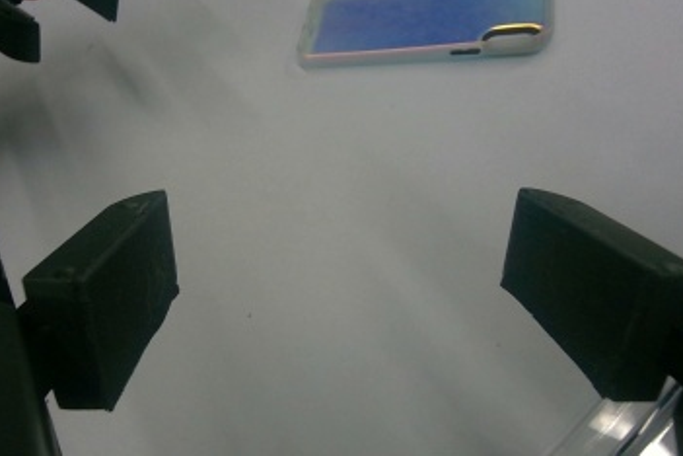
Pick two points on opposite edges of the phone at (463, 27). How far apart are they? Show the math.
Actual size ≈ 14.9 cm
Edge pixels: (304, 27), (549, 27)
Apparent size = 549 − 304 = 245 px
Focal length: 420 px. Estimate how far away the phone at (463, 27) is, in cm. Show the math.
Depth = focal length × actual size / apparent size = 420 × 14.9 / 245 = 25.5 cm
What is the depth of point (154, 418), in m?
0.199
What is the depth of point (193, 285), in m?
0.225
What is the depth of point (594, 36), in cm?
21.8
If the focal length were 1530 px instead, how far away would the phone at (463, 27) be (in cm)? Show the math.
Depth = focal length × actual size / apparent size = 1530 × 14.9 / 245 = 93.0 cm
